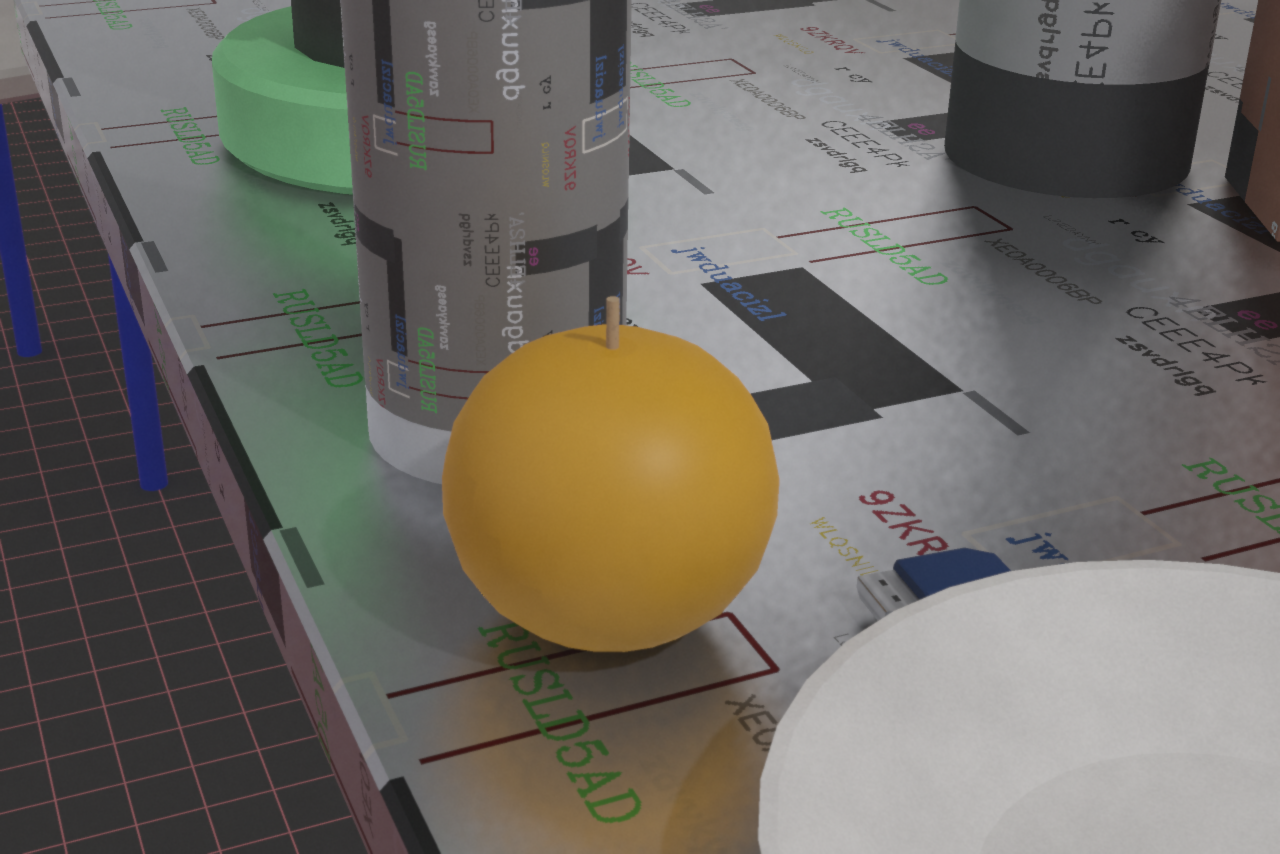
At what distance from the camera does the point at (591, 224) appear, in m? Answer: 0.389
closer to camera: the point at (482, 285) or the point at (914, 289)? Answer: point at (482, 285)
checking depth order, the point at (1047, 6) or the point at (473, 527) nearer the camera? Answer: point at (473, 527)
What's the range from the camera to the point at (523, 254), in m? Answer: 0.382
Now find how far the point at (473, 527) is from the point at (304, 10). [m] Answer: 0.319
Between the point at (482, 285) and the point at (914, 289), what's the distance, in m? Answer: 0.179
